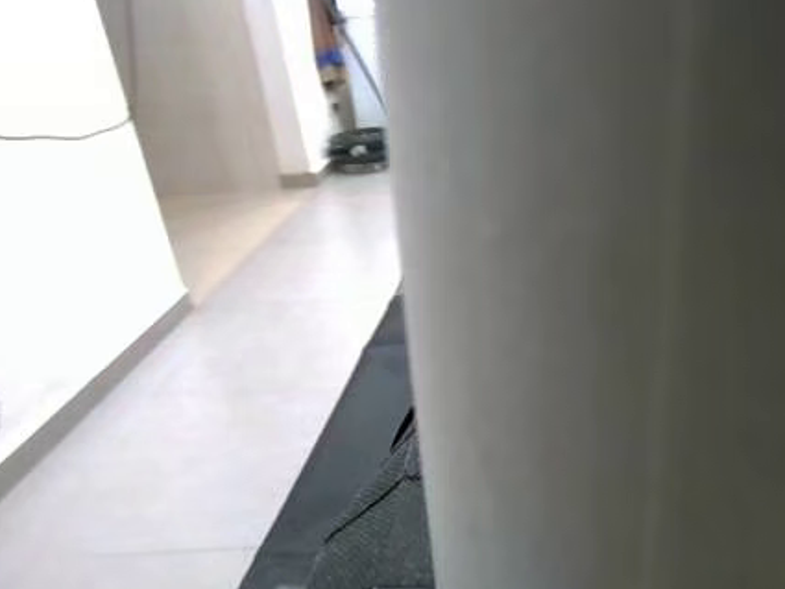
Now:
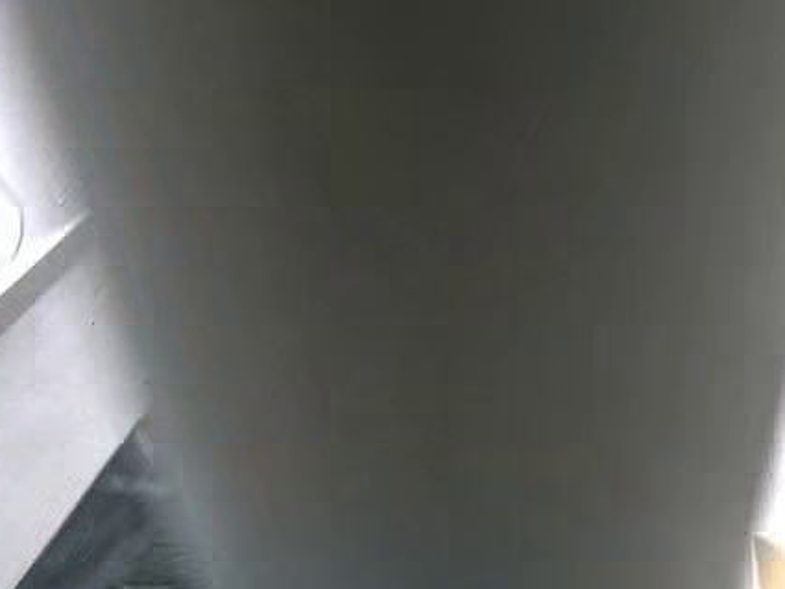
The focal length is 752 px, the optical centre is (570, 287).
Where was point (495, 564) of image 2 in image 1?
out of view
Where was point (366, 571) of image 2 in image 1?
out of view
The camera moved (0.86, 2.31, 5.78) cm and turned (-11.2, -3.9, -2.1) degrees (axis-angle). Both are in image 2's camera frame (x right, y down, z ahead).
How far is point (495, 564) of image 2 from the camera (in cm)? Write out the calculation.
Match in image 1: out of view, so can't triangulate
Depth: about 6.7 cm
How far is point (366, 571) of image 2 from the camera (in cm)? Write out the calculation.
Match in image 1: out of view, so can't triangulate
Depth: about 6.6 cm
